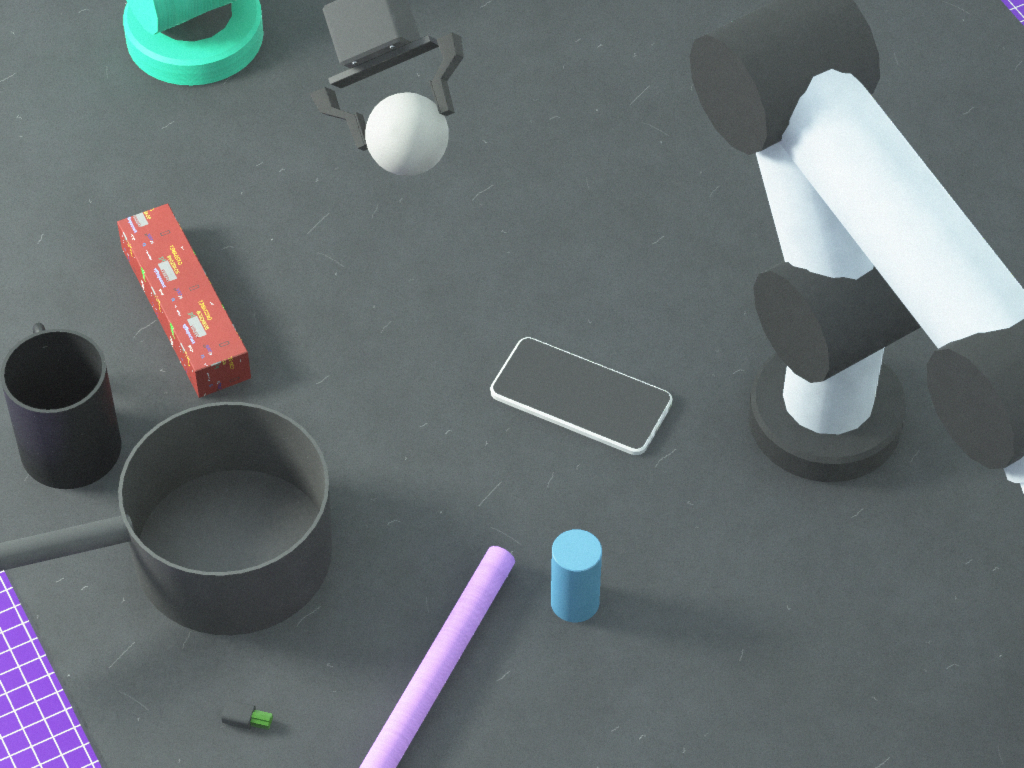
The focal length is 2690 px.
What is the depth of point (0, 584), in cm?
330.3
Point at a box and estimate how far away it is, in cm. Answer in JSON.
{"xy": [184, 300], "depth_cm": 235.7}
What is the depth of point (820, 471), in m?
2.274
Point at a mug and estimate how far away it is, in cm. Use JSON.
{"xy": [59, 382], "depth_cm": 230.2}
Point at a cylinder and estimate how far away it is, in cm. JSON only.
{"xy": [576, 575], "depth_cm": 214.9}
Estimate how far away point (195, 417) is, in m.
2.225
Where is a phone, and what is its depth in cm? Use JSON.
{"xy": [581, 396], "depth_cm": 233.4}
